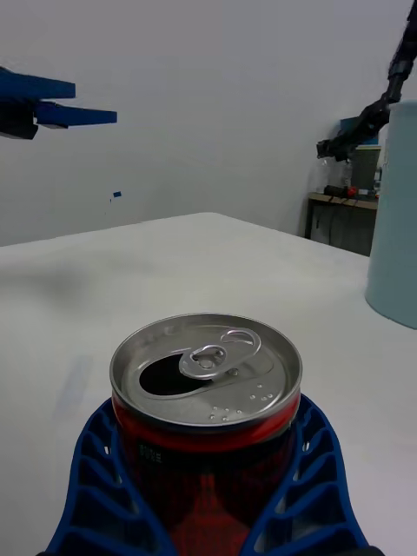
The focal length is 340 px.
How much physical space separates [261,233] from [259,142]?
104.0 cm

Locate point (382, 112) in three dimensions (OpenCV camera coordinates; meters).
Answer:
(0.391, -0.371, 0.744)

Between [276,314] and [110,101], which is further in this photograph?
[110,101]

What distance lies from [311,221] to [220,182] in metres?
0.677

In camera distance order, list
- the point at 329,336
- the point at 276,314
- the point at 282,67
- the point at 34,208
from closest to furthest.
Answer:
the point at 329,336
the point at 276,314
the point at 34,208
the point at 282,67

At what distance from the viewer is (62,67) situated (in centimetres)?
108.3

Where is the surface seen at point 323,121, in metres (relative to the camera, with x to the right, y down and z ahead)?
(0.621, -0.838, 1.776)

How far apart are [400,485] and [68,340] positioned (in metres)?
0.314

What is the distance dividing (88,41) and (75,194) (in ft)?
1.625

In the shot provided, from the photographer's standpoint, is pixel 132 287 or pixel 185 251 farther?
pixel 185 251

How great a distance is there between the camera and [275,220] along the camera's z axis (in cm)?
181.5

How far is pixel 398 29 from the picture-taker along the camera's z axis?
1.869 metres

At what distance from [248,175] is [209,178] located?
224 millimetres

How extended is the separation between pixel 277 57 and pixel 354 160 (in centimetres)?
64.4

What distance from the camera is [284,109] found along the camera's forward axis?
161.6 cm

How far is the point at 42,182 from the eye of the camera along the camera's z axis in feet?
3.803

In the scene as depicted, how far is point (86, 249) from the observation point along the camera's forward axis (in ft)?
2.153

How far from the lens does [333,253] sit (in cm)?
60.0

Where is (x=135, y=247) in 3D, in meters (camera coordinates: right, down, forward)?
(-0.135, -0.065, 0.666)

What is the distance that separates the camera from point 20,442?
0.790ft

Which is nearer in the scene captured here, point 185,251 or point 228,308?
point 228,308

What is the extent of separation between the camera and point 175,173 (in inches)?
55.77

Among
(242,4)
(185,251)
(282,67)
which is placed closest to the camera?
(185,251)
